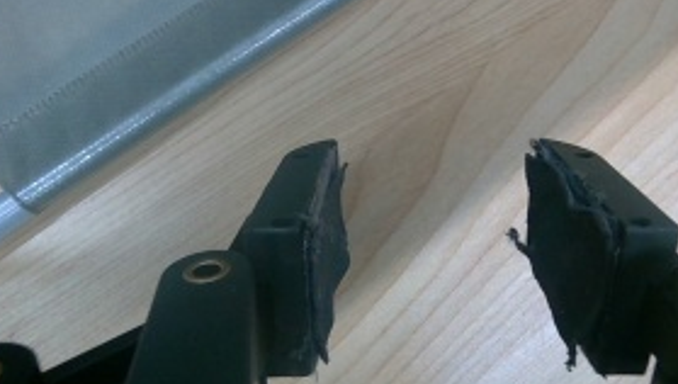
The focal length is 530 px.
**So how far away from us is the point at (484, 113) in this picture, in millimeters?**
185

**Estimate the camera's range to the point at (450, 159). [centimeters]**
18.3

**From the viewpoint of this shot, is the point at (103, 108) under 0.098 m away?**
no

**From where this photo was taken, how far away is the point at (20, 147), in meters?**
0.178

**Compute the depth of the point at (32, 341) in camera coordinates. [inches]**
6.8

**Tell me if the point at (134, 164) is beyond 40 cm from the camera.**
no

